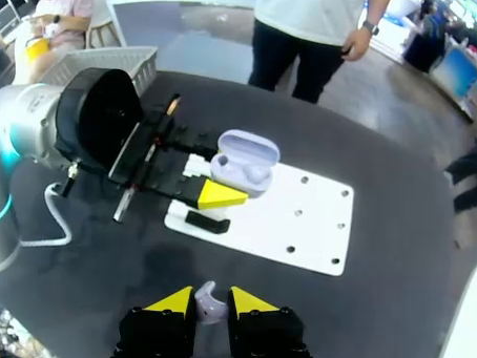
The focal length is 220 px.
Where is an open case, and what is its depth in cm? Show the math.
Pixel: (245, 159)
Edge pixels: (217, 153), (272, 172)
Span in pixels = sqrt((272 - 217)^2 + (172 - 153)^2) = 58 px
True span: about 4.5 cm
Depth = focal length * true span / span in pixels = 220 * 4.5 / 58 = 17.1 cm
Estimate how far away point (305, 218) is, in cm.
33.9
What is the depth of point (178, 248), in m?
0.333
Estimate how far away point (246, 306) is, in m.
0.096
